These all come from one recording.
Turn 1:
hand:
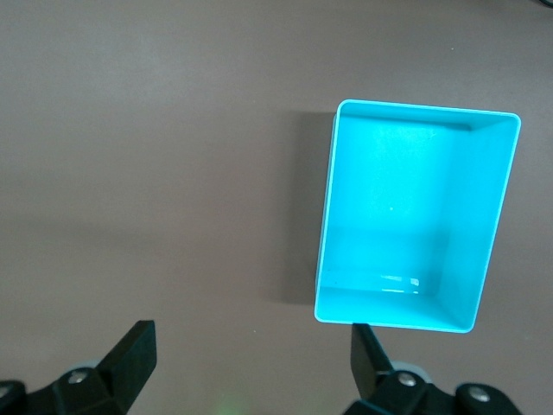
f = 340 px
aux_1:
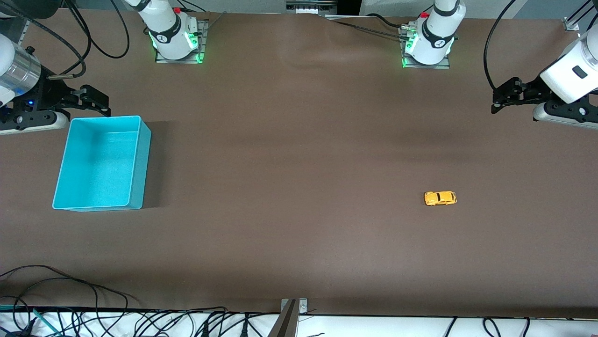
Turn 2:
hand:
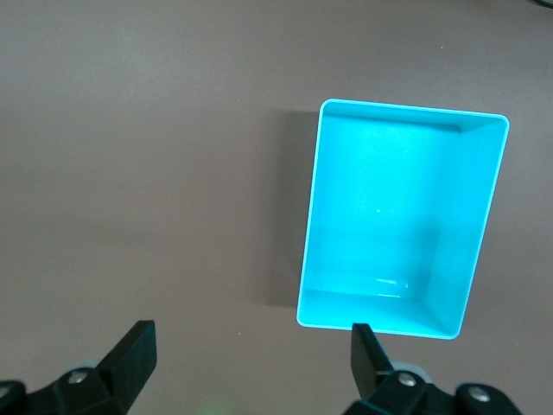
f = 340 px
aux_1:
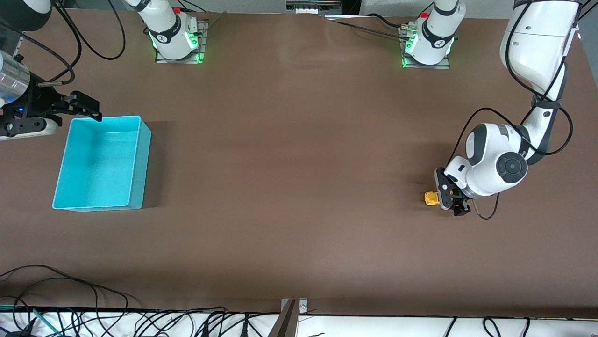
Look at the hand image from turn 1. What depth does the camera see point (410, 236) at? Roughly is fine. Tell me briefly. Approximately 578 mm.
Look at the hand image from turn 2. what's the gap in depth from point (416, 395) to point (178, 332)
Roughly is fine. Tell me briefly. by 515 mm
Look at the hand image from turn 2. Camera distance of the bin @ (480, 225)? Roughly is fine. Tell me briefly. Around 456 mm.
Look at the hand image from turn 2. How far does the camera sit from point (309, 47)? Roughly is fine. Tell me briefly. About 509 mm.
